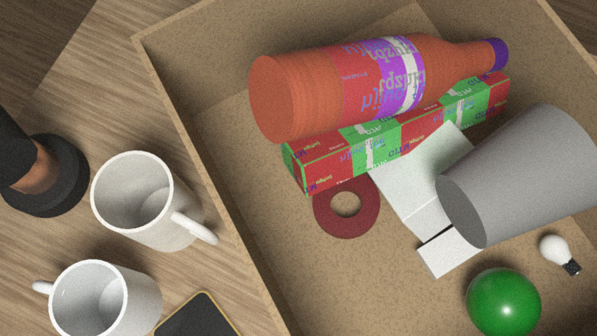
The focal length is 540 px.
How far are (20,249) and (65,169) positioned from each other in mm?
101

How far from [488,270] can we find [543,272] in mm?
75

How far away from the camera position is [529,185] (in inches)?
14.51

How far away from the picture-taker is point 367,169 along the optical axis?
466mm

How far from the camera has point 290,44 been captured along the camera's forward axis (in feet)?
1.848

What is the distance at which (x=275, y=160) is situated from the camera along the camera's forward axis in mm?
574

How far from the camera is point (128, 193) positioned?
0.528m

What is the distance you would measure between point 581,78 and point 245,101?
330mm

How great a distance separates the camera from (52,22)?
1519 mm

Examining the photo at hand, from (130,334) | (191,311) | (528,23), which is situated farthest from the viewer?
(191,311)

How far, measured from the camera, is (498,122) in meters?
0.571

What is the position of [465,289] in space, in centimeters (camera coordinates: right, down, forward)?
(16.2, 11.7, 52.4)

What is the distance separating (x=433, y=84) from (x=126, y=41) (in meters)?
0.388

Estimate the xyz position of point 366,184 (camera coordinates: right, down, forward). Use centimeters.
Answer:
(6.8, 1.6, 54.1)

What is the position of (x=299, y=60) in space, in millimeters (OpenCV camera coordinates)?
(1, -70, 350)

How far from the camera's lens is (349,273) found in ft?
1.755

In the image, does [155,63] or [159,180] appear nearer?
[155,63]

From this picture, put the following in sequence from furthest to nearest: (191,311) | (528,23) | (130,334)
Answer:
(191,311), (130,334), (528,23)

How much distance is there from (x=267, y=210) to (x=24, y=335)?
0.893 feet

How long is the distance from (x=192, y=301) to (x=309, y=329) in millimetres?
118

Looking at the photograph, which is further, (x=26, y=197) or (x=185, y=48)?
(x=26, y=197)

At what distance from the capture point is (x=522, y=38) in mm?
465

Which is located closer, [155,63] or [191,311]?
[155,63]
